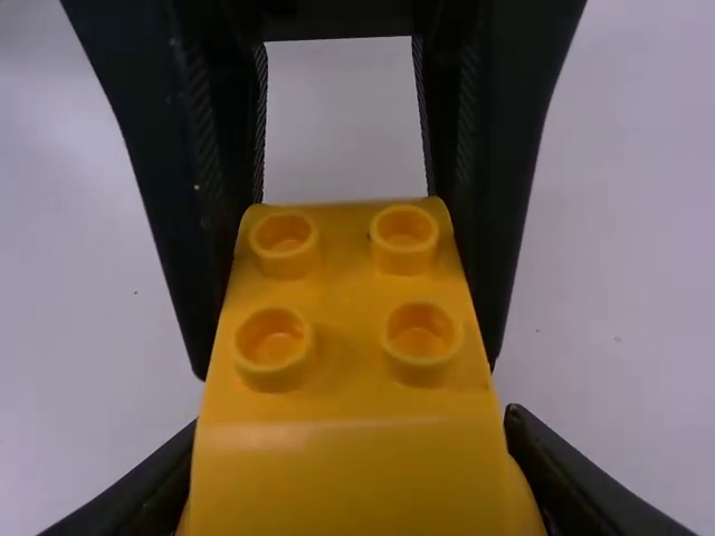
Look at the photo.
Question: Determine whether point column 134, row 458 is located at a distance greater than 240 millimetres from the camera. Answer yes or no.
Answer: No

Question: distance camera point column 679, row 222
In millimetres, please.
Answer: It's roughly 146 millimetres from the lens.

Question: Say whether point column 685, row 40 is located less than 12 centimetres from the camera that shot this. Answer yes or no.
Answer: No

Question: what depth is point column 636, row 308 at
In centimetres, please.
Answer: The camera is 13 centimetres from point column 636, row 308.

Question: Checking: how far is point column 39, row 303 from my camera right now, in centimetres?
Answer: Somewhere near 14 centimetres.

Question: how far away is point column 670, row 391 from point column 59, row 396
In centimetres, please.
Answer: About 16 centimetres, straight-line.

